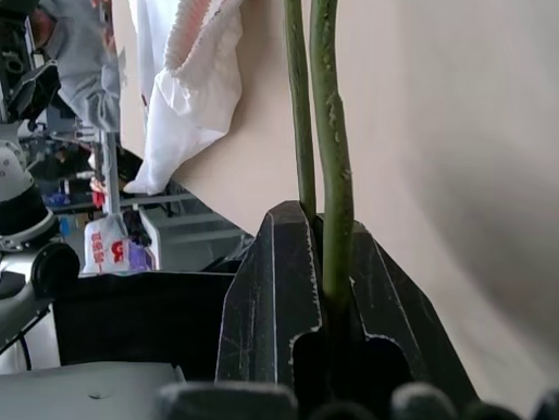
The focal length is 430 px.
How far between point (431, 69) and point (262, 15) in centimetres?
10.9

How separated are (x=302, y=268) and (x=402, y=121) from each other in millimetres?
75

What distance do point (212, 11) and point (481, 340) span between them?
0.579ft

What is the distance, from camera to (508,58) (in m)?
0.09

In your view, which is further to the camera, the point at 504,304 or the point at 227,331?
the point at 504,304

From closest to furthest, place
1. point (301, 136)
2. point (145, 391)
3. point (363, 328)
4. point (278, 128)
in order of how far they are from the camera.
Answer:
1. point (363, 328)
2. point (301, 136)
3. point (278, 128)
4. point (145, 391)

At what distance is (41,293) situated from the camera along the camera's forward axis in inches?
17.08

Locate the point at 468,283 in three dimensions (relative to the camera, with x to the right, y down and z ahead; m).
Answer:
(0.049, 0.019, 0.110)

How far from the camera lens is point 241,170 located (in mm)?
234

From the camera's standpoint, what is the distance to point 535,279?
0.09 metres

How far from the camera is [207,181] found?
0.970 ft

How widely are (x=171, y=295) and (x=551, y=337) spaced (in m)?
0.78

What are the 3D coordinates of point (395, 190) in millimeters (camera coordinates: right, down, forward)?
(35, -6, 130)

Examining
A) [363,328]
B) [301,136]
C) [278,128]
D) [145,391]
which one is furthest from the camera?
[145,391]

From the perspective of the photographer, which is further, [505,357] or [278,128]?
[278,128]

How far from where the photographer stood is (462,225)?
0.359 ft

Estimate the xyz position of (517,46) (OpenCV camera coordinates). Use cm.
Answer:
(5.1, -3.5, 9.0)

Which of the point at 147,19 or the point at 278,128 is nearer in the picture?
the point at 278,128

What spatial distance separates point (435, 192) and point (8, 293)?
44.2cm

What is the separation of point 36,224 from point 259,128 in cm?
32.6

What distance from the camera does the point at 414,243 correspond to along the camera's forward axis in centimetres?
12.5

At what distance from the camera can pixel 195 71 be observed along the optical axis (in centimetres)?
20.3

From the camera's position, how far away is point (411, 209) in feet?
0.41
